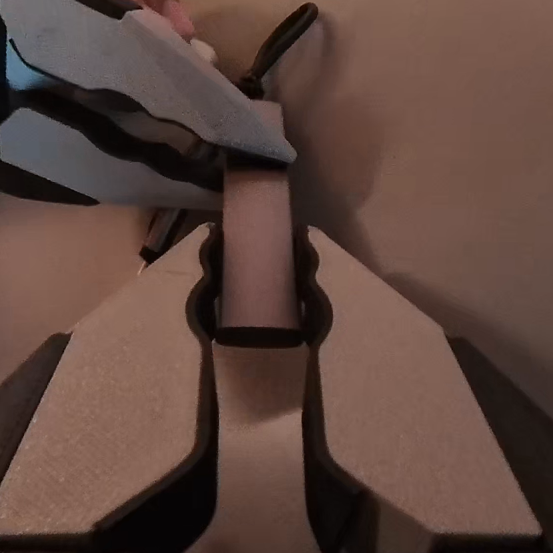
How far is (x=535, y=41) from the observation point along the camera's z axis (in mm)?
166

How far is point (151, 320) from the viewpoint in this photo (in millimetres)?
97

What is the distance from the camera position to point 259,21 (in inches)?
9.59

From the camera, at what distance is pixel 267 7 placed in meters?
0.244

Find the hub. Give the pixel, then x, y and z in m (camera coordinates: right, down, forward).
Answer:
(256, 216), at (-0.006, -0.017, 0.154)

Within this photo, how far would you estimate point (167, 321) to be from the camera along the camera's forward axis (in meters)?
0.097

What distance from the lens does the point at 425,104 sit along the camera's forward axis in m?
0.179

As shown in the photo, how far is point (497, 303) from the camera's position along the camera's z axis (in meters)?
0.143

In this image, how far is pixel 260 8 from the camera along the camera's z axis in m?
0.246

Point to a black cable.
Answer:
(280,43)
